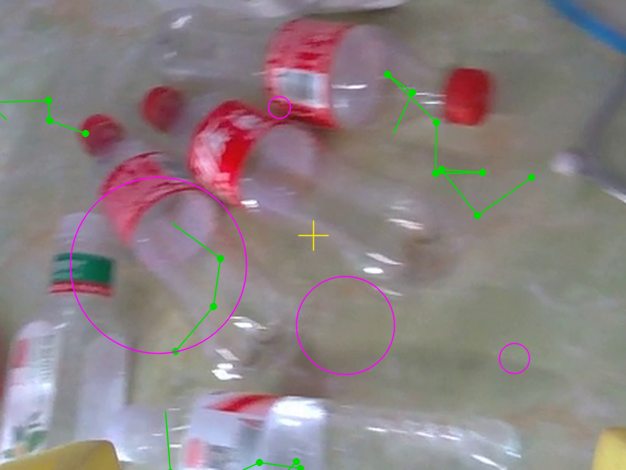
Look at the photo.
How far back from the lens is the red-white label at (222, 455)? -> around 28.6 centimeters
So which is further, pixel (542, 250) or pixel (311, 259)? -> pixel (311, 259)
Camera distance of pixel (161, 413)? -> around 33.2 centimeters
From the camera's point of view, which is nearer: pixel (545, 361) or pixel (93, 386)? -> pixel (545, 361)
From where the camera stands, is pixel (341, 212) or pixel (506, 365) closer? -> pixel (506, 365)
